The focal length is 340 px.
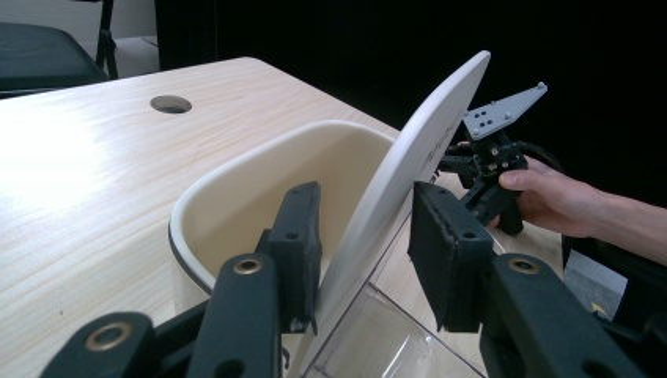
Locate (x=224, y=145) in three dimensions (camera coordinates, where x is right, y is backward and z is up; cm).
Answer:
(-13.1, -40.8, 5.2)

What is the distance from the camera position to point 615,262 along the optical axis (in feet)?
1.266

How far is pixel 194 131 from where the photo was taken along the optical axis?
1.359 feet

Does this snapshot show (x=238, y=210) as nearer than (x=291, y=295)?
No

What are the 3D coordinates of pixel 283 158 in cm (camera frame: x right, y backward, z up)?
(-2.9, -19.6, 1.8)

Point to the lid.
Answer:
(417, 142)

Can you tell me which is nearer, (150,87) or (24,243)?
(24,243)

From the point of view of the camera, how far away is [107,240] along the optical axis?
268 mm

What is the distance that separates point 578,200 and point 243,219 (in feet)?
1.081

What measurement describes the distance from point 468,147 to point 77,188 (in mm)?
401

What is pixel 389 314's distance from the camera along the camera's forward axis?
287 millimetres

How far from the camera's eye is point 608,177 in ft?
2.602

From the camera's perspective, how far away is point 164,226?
294 mm

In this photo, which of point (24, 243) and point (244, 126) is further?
point (244, 126)

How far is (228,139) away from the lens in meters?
0.421

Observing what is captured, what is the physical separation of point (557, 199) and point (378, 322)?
0.219 meters

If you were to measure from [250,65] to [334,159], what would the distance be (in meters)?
0.462

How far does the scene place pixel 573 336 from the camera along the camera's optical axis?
0.052 metres
